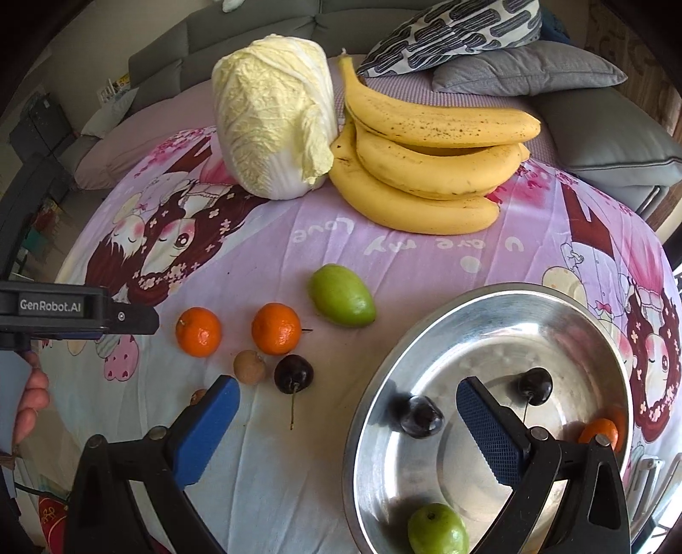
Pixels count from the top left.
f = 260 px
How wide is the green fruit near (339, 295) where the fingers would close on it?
Roughly 0.036 m.
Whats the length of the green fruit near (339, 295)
Roughly 0.051 m.
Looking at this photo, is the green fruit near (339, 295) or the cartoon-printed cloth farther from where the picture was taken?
The cartoon-printed cloth.
